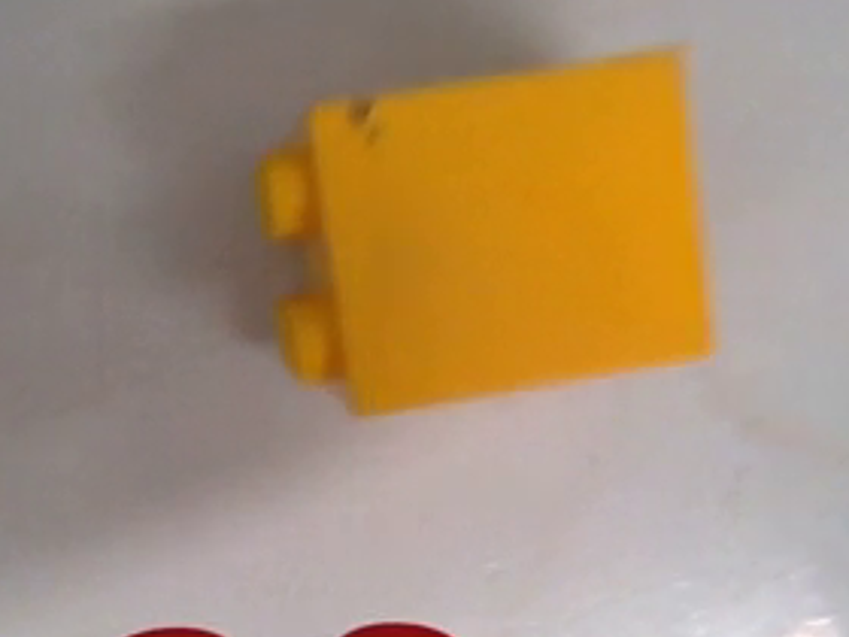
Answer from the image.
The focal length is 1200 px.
(1) The yellow-orange lego @ <498, 232> width? Give it in inches.
Solution: It's about 1.6 in across.
